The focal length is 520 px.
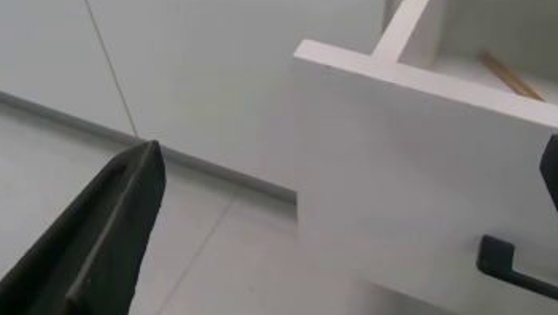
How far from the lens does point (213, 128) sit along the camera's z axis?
698 millimetres

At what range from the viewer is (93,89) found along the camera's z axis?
2.456 ft

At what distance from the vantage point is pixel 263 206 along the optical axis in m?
0.79

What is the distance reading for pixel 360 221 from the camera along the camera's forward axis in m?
0.35

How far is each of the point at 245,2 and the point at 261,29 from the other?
32mm

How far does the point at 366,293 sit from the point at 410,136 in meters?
0.46

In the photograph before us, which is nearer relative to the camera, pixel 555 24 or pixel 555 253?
pixel 555 253

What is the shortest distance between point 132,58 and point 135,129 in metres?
0.14

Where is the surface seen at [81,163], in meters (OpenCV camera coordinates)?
(-0.319, 0.010, 0.862)

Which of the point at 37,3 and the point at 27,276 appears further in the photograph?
the point at 37,3

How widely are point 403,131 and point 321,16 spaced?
26.3cm

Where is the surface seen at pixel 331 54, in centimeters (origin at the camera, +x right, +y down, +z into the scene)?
(2.8, -5.4, 27.7)

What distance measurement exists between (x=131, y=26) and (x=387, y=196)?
42.7 cm

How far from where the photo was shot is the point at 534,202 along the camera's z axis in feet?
0.88

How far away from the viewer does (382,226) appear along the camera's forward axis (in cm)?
34.4

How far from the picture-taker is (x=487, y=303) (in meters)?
0.35

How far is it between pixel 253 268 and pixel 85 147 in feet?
1.21

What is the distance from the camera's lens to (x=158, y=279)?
2.374 feet

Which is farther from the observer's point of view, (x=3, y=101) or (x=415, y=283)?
(x=3, y=101)

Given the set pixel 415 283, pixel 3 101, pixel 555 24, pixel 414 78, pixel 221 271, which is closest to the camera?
pixel 414 78

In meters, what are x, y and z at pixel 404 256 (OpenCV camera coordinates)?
(0.088, 0.070, 0.359)

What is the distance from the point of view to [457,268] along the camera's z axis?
0.34 m

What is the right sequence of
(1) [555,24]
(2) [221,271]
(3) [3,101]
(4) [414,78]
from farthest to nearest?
1. (3) [3,101]
2. (2) [221,271]
3. (1) [555,24]
4. (4) [414,78]
